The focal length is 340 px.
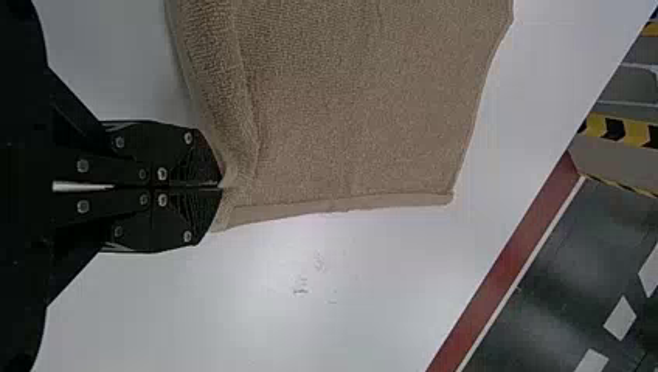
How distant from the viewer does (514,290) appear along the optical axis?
2738 millimetres

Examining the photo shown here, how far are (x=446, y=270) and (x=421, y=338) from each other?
0.373 ft

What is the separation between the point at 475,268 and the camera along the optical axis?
0.501 m

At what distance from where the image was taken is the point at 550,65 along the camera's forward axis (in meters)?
0.430

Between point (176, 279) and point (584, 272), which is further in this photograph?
point (584, 272)

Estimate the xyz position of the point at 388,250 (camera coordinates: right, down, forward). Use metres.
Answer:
(0.062, 0.075, 0.385)

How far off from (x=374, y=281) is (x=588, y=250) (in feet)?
13.155

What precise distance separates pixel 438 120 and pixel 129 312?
0.326 meters

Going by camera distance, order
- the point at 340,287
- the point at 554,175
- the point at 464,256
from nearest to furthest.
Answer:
the point at 340,287, the point at 464,256, the point at 554,175

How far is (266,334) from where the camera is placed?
33.0 centimetres

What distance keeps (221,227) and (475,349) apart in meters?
3.090

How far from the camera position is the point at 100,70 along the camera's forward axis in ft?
0.674

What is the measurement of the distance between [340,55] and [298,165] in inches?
3.77

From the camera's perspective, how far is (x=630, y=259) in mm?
4569

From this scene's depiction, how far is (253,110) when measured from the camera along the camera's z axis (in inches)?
9.84

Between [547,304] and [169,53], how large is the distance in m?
4.035

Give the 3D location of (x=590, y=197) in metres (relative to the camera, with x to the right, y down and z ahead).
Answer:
(2.250, 0.115, 2.929)

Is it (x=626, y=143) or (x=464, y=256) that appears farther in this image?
(x=626, y=143)

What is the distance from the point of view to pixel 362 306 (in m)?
0.393

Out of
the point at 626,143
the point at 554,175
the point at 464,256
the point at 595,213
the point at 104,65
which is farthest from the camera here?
the point at 595,213

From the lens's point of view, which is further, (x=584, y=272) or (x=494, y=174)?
(x=584, y=272)

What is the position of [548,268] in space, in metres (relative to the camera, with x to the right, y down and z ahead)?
(1.919, 0.757, 2.990)

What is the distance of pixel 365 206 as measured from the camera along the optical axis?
1.125ft
